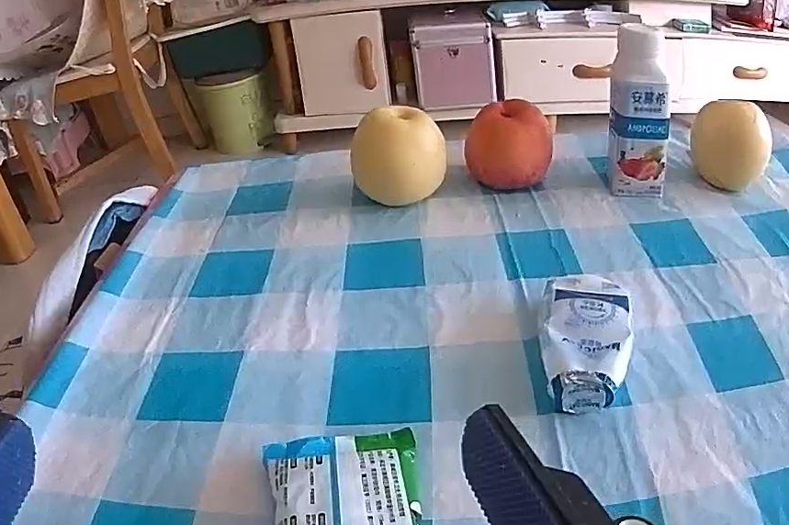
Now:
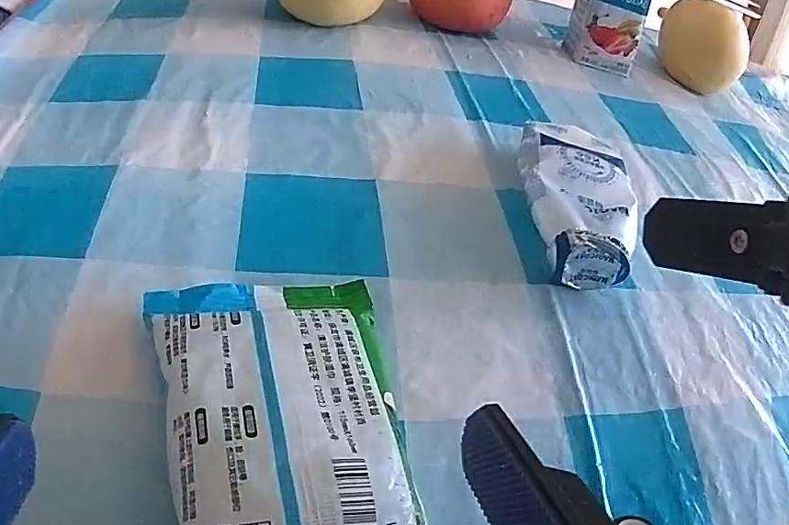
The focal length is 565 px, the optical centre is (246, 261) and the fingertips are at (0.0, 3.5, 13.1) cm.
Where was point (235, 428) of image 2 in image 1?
out of view
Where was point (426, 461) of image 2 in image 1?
out of view
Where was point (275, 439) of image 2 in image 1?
out of view
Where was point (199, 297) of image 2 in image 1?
[299, 447]
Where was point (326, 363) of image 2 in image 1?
[374, 486]
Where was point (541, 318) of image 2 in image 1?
[544, 439]
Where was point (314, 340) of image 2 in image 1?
[368, 471]
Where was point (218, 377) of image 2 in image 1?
[305, 497]
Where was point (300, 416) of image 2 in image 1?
[353, 518]
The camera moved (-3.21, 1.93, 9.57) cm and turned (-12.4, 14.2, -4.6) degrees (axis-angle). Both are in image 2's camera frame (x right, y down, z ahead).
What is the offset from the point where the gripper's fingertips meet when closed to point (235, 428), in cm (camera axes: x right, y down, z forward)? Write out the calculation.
Same point in image 1: out of view, so can't triangulate
Depth by eye ~ 13.3 cm
Right of the camera = (x - centre x) * depth / focal length = (235 - 246) * 13.3 / 565 = -0.3 cm
Down from the camera = (y - centre y) * depth / focal length = (428 - 261) * 13.3 / 565 = 3.9 cm
Offset = (right, down, depth) - fingertips = (-0.3, 3.9, 13.3) - (0.0, 3.5, 13.1) = (-0.3, 0.4, 0.2) cm
Is that point where the fingertips would close? yes
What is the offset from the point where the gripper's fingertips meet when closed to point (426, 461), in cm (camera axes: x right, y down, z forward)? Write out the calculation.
Same point in image 1: out of view, so can't triangulate
Depth by eye ~ 15.1 cm
Right of the camera ~ 5.2 cm
Down from the camera ~ 5.8 cm
Offset = (right, down, depth) - fingertips = (5.2, 5.8, 15.1) - (0.0, 3.5, 13.1) = (5.2, 2.3, 2.0) cm
Is that point where the fingertips would close? no
